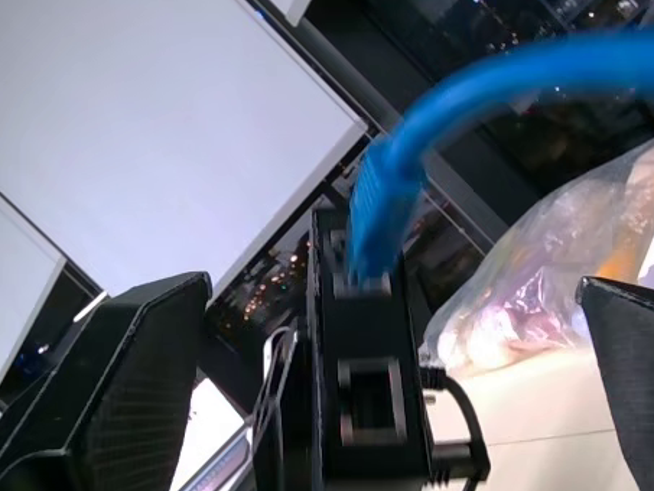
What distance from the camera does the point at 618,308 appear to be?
0.284ft

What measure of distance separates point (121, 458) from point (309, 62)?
3.487 ft

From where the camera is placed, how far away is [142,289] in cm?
8.8

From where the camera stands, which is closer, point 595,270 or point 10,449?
point 10,449

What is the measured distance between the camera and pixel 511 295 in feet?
1.799

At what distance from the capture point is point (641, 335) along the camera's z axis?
80 mm

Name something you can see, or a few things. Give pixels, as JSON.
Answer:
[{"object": "blue Ethernet cable", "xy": [530, 74]}]

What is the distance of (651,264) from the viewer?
0.355 metres

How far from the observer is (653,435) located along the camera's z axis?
0.079 meters

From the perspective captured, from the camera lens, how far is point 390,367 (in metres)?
0.115

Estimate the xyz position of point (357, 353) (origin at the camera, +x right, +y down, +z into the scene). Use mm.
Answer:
(6, 22, 116)

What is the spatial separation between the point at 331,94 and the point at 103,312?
103.4cm

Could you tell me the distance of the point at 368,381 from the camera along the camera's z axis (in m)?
0.115

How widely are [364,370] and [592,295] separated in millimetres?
46

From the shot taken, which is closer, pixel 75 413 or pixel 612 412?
pixel 75 413

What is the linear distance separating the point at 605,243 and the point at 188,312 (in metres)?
0.494

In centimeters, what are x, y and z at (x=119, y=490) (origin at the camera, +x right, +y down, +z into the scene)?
(-2.4, 2.9, 6.6)

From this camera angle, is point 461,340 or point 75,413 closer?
point 75,413
